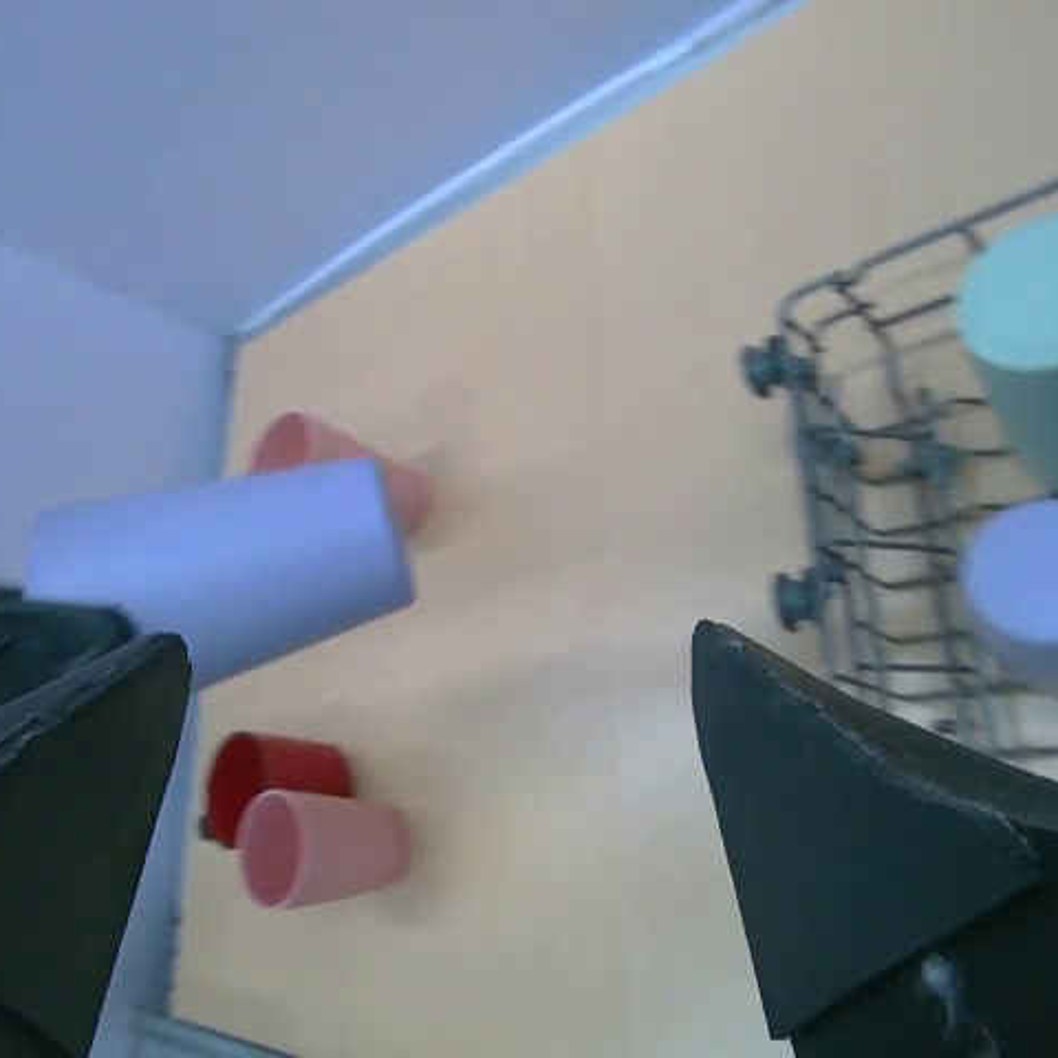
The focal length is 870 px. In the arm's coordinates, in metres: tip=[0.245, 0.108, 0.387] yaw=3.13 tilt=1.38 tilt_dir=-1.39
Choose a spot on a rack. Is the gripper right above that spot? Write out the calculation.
Rack: pixel (907, 463)
Going straight down, the gripper lands at: (1027, 810)
Offset right in the image ≈ -0.010 m
Offset up in the image ≈ 0.171 m
Image right, in the arm's axes = (cos(yaw), sin(yaw)) = (cos(3.13), sin(3.13)) = (-1.000, 0.012)
Image up, in the arm's axes = (-sin(yaw), cos(yaw)) = (-0.012, -1.000)
Move = offset right · image right + offset up · image up = -0.010 · (-1.000, 0.012) + 0.171 · (-0.012, -1.000) = (0.008, -0.171) m
New position = tip + move = (0.245, 0.108) + (0.008, -0.171) = (0.253, -0.063) m
Length of the move = √(0.008² + (-0.171)²) = 0.171 m
Lined up (within 0.02 m)? 0.171 ≥ 0.02, so no
